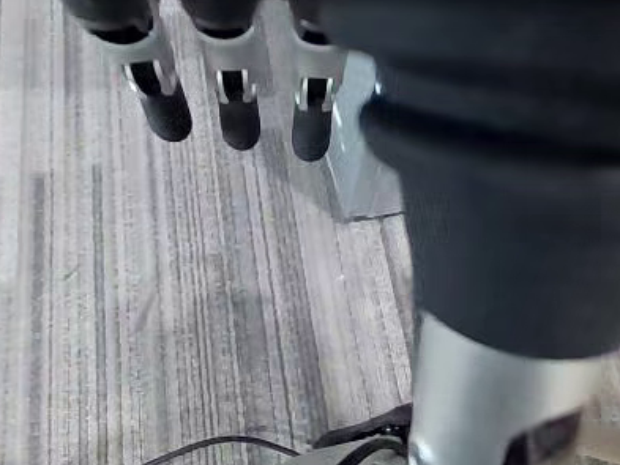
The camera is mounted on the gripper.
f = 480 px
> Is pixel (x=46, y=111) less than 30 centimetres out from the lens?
No.
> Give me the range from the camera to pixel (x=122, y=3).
8.5 centimetres.
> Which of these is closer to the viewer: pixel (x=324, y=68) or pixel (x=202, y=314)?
Pixel (x=324, y=68).
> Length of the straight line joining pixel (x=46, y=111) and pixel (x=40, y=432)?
38.5 centimetres.
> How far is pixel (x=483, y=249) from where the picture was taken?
8.6 centimetres.
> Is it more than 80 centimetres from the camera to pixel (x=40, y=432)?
No.
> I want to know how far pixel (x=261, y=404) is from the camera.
50.6 centimetres.
